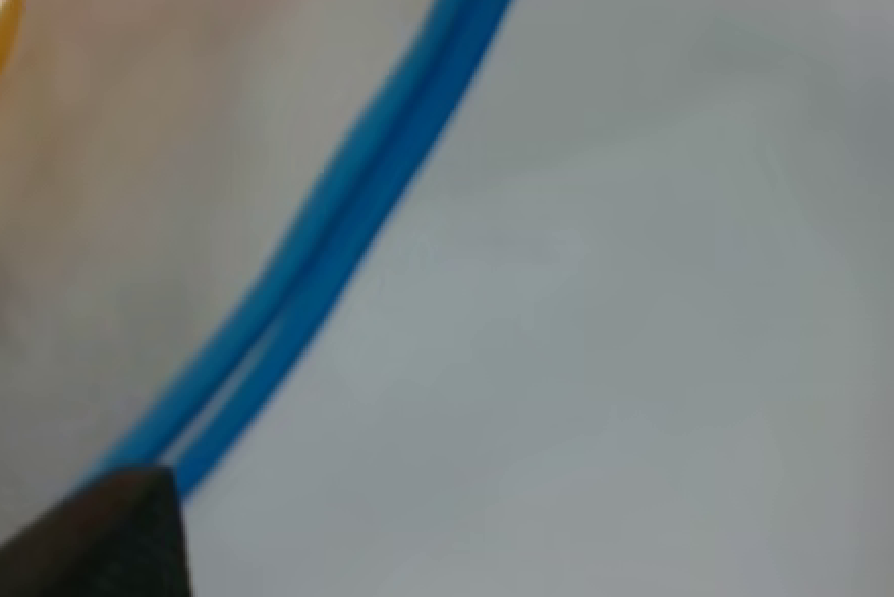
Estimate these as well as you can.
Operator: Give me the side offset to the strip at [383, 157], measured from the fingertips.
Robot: left by 2.1 in
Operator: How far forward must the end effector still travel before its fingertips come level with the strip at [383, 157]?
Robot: 7.0 in
